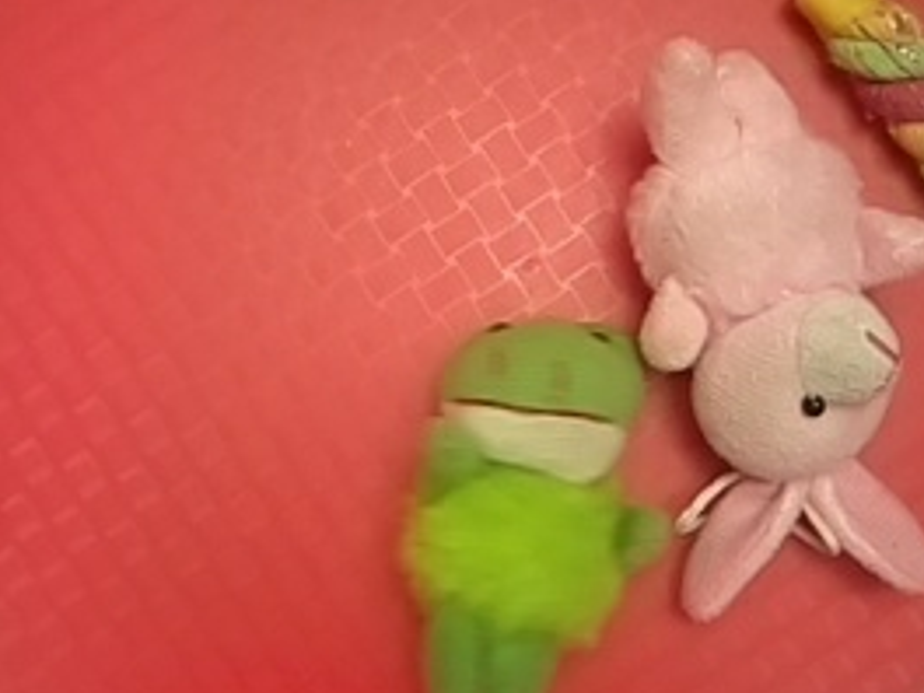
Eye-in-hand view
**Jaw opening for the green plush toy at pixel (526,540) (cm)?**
Approx. 4.8 cm.

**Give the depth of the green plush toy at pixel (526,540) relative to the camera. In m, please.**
Approx. 0.207 m.

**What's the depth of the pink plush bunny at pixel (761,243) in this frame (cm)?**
Approx. 21.0 cm.

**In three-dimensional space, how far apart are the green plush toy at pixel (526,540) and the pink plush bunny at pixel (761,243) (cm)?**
Approx. 6.9 cm.

